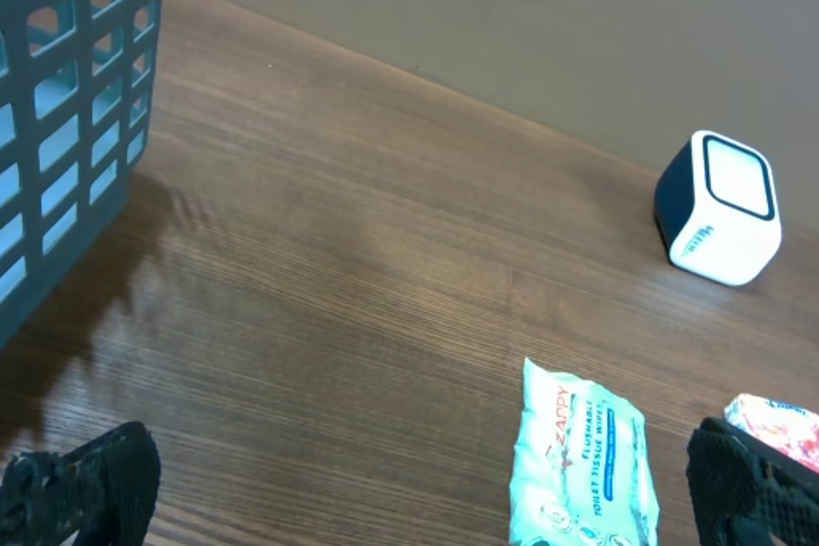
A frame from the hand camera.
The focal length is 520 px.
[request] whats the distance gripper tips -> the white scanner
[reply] 43.6 centimetres
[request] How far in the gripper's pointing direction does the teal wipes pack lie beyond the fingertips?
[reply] 11.7 centimetres
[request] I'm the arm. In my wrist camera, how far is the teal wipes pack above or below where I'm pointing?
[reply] 12.4 centimetres down
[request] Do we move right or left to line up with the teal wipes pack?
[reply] Right
